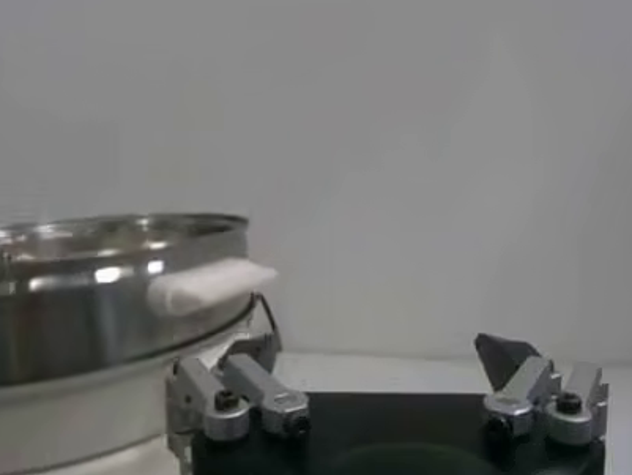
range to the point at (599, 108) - 0.571 m.
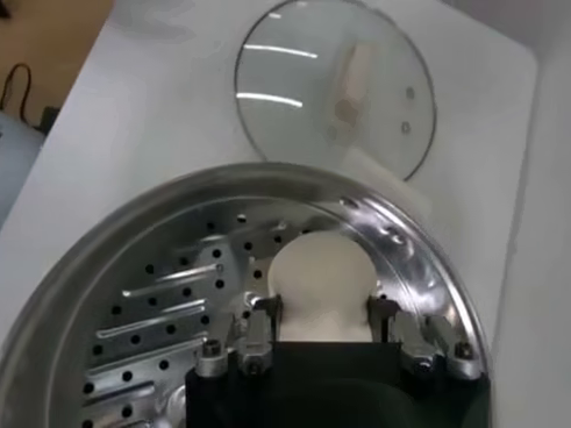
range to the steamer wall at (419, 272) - 0.275 m.
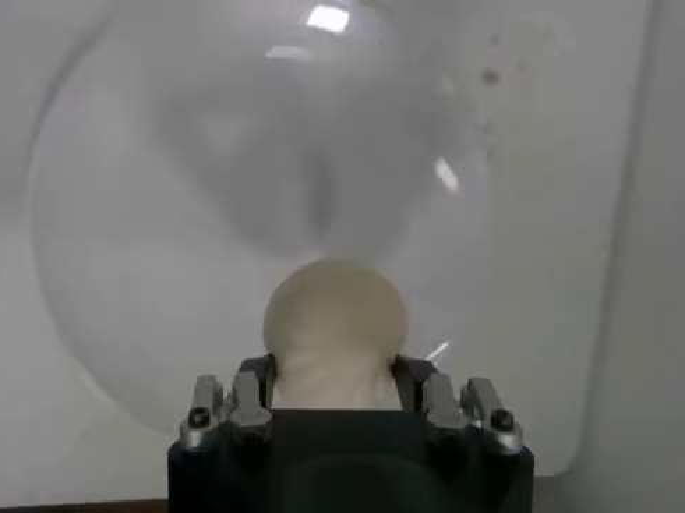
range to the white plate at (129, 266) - 0.300 m.
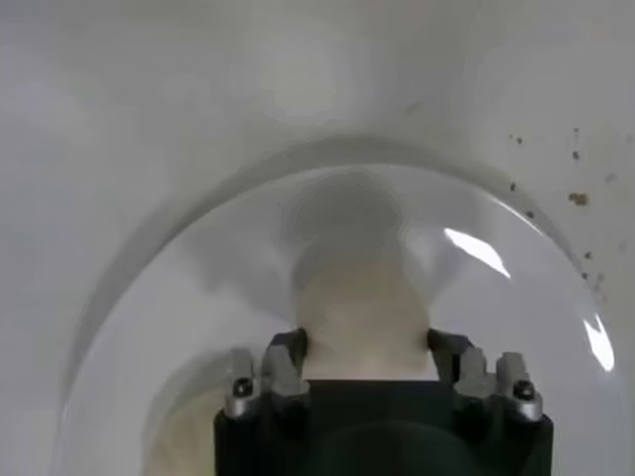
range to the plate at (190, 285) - 0.226 m.
